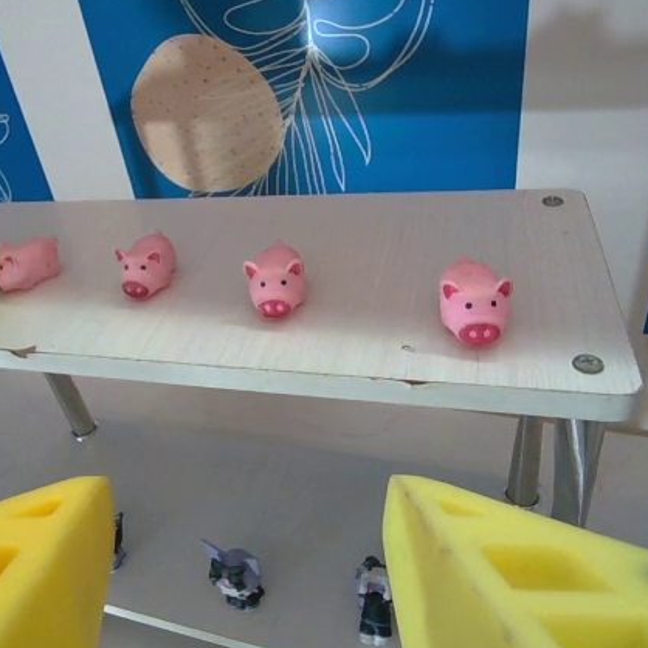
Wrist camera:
What distance separates the pink pig toy at pixel (148, 261) from the camera?

About 0.369 meters.

I'd like to know the width of the pink pig toy at pixel (148, 261).

Close to 0.036 meters.

Which is the more distant of the small pink plastic pig at pixel (476, 295) and the dark figurine at pixel (234, 568)?

I'd go with the dark figurine.

Ignore everything else; how wide is the small pink plastic pig at pixel (476, 295)?

Looks like 0.032 meters.

